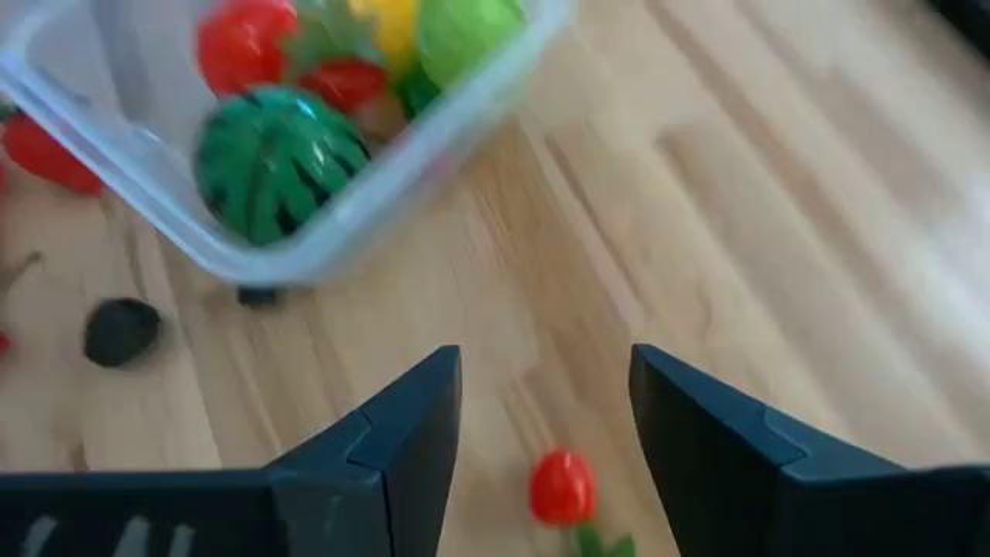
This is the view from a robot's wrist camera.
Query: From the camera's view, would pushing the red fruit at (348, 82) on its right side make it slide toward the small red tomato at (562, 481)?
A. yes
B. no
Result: B
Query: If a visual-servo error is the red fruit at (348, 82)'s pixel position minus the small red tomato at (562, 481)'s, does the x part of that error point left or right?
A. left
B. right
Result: A
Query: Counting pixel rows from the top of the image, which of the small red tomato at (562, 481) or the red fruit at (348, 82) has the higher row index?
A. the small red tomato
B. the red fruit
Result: A
